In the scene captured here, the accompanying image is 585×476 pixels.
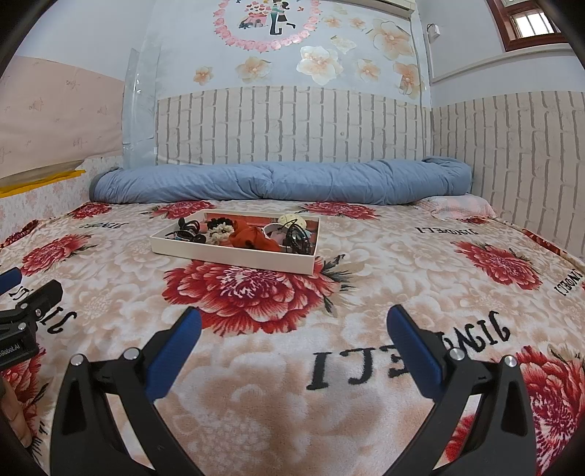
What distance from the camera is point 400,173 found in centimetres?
88.5

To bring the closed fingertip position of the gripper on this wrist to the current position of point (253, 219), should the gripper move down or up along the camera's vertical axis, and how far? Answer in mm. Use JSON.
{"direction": "up", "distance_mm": 92}

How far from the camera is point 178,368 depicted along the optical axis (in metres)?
0.07

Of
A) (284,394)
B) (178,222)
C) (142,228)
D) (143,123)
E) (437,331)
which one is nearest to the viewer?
(284,394)

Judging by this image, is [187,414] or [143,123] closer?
[187,414]

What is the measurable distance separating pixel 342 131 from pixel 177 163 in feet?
3.41

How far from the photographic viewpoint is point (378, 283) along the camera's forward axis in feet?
1.09

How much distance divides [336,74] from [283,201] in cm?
92.4

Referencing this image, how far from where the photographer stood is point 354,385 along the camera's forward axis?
162 mm

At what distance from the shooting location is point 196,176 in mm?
880

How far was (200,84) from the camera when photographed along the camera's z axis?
1.06 m

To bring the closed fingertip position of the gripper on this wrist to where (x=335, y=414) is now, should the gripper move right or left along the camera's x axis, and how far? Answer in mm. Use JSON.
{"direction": "right", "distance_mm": 32}

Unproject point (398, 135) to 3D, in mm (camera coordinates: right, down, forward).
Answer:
(678, -672, 1223)

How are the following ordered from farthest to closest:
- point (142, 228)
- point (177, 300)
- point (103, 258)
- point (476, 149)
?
point (476, 149), point (142, 228), point (103, 258), point (177, 300)

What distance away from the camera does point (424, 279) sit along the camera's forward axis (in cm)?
33.1

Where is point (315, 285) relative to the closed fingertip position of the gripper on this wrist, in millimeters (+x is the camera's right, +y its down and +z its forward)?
(32, 31, 204)

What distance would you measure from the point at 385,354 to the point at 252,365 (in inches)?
5.26

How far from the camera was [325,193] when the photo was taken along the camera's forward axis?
0.89 metres

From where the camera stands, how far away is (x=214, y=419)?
0.12 meters

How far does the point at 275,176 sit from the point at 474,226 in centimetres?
83.1

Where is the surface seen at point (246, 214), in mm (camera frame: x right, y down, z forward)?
(-125, -68, 593)

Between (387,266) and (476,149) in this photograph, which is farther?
(476,149)

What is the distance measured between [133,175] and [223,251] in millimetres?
910

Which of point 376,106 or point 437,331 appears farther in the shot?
point 376,106

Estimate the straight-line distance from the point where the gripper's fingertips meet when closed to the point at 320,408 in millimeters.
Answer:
98

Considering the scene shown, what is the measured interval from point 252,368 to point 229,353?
0.03m

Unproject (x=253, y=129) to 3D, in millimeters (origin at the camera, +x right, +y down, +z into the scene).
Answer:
(-234, -646, 1195)
